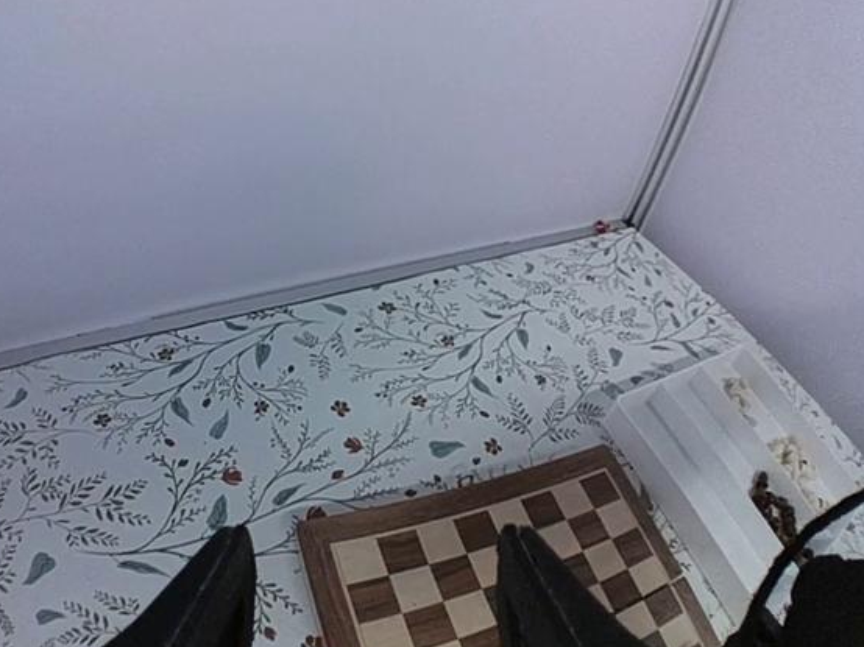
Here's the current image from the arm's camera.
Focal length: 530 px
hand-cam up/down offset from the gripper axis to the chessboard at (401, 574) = down 240 mm
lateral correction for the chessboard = right 18 mm
